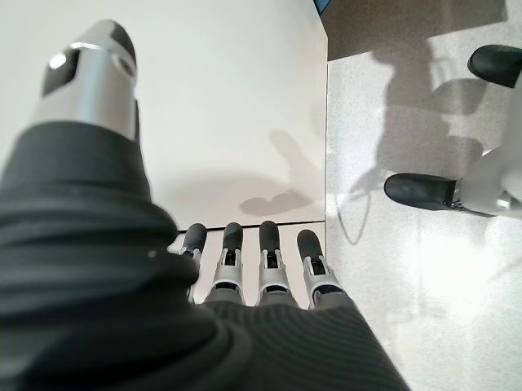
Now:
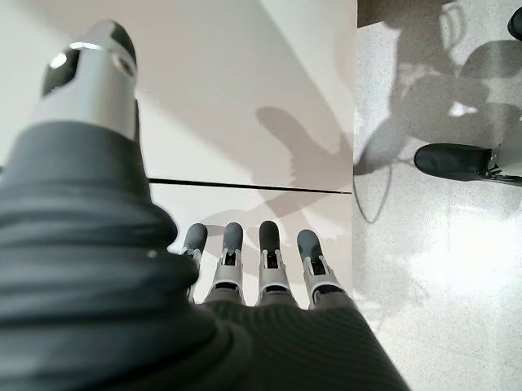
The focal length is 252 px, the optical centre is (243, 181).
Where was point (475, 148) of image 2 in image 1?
[441, 179]
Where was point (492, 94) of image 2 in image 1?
[455, 128]
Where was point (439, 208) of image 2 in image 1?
[409, 237]
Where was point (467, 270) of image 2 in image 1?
[439, 299]
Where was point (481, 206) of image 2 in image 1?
[449, 235]
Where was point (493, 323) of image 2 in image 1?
[466, 356]
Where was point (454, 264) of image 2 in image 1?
[426, 294]
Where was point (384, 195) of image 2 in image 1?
[357, 223]
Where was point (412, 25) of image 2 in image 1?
[379, 61]
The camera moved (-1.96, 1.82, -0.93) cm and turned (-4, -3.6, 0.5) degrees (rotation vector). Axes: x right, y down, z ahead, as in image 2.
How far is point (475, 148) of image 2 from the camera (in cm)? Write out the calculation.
Same point in image 1: (441, 179)
Lens distortion: too large to triangulate
Depth by eye ≈ 46.8 cm
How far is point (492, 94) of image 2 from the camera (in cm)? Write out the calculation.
Same point in image 1: (455, 128)
Lens distortion: too large to triangulate
Depth by eye ≈ 47.7 cm
